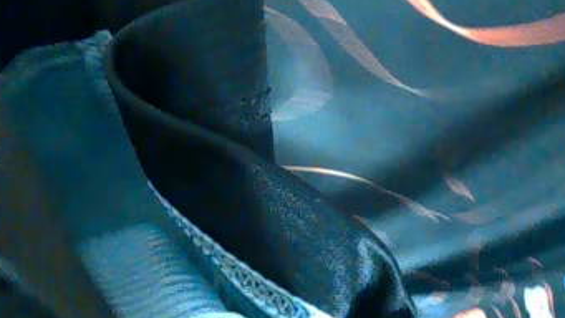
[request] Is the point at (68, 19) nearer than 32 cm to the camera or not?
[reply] yes
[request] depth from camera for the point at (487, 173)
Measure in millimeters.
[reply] 184 mm
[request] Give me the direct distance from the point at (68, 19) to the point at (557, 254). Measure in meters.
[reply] 0.196 m
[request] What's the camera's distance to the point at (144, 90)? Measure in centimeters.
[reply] 13.7 cm
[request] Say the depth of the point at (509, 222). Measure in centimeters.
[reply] 19.6 cm
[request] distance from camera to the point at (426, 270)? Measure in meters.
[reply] 0.192 m
